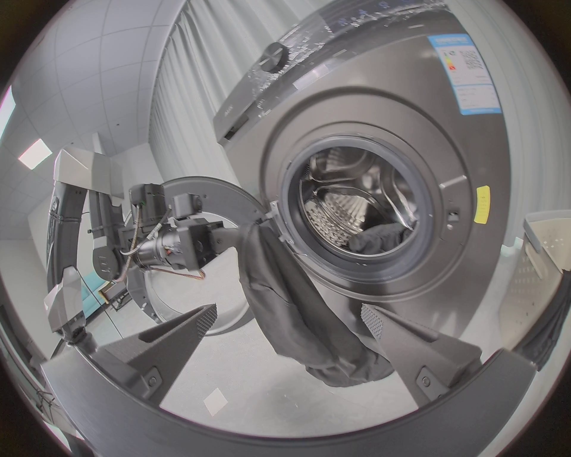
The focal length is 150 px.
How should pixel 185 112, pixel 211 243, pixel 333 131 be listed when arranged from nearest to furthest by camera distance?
pixel 211 243 → pixel 333 131 → pixel 185 112

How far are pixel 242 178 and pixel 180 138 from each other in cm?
213.9

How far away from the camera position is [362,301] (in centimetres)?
37.1

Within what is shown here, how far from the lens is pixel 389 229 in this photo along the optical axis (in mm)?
401

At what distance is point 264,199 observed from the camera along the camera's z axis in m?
0.424

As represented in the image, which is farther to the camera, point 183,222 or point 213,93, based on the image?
point 213,93

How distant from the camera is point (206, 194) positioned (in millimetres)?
333

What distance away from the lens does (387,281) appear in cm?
29.7

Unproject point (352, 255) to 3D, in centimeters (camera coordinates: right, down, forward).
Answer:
(18.6, 7.6, 41.0)

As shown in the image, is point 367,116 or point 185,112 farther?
point 185,112

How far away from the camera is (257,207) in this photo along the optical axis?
387 millimetres

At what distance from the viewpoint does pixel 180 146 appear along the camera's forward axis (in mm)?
1779

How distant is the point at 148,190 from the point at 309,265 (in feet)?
1.391

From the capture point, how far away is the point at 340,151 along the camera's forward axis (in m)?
0.494

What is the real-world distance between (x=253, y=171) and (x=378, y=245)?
16.04 inches

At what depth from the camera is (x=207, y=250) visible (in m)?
0.179

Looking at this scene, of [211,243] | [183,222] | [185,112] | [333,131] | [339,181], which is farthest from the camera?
[185,112]

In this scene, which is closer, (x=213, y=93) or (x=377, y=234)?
(x=377, y=234)

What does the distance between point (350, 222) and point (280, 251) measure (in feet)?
1.732

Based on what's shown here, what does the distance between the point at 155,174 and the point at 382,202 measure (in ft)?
15.126

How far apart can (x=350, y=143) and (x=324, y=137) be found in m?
0.048

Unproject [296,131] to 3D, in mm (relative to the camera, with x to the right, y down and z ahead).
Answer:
(20, -185, 267)

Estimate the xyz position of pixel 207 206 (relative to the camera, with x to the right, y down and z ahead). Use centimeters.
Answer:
(-18.3, -5.0, 33.9)
